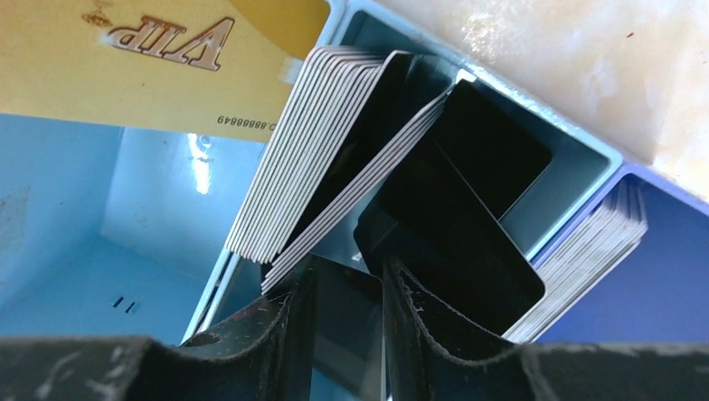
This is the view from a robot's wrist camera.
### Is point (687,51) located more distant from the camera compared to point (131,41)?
Yes.

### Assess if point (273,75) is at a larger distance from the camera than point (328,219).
Yes.

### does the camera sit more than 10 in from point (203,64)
No.

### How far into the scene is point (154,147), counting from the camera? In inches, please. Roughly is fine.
7

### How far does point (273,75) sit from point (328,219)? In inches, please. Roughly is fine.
2

